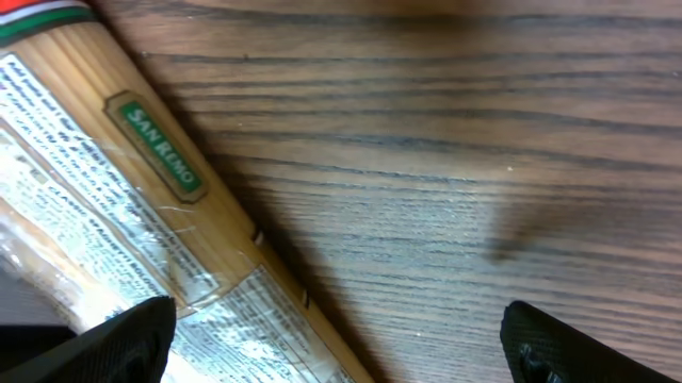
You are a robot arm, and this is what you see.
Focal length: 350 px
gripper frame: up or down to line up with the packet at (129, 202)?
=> up
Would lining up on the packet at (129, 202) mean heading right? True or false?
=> false
